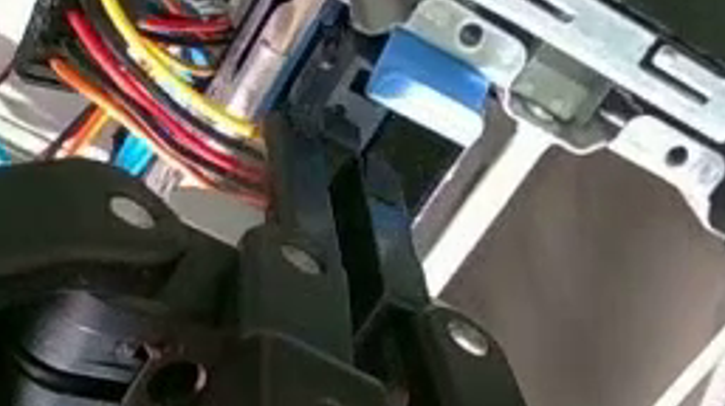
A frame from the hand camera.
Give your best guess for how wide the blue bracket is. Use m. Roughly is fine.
I'd estimate 0.01 meters.
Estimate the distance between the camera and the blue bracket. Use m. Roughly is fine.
About 0.15 meters.
